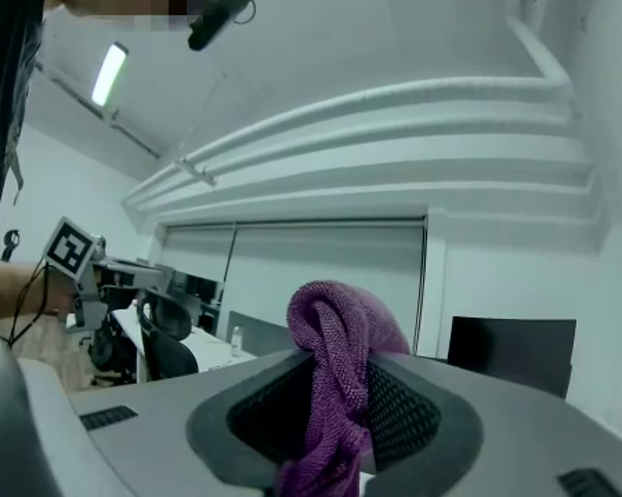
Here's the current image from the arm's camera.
The range from the camera to point (302,166) is 4.7 ft.
The straight-line distance between point (209,253) and point (275,231) is 3.1 ft.
In terms of distance to the camera, between point (181,373) and point (380,199) the larger belongs to point (380,199).
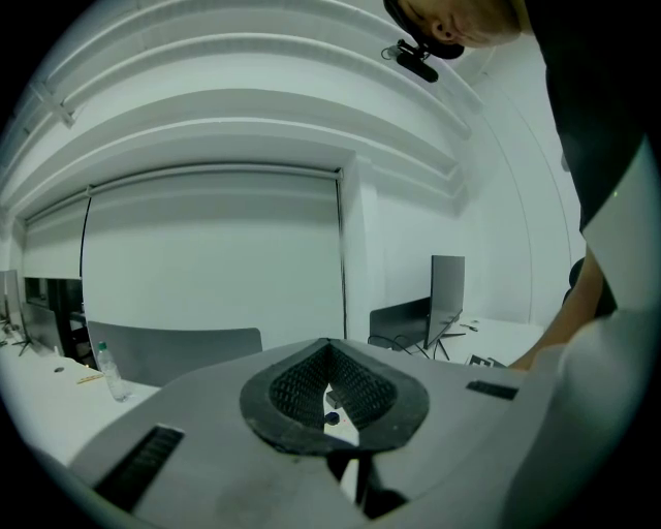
The range from the camera to point (259,191) is 2.4 ft.
The straight-line distance between point (303,294) and point (259,191) is 1.9 ft.
In terms of distance to the camera, between point (391,156) and point (470,269) the larger belongs to point (470,269).
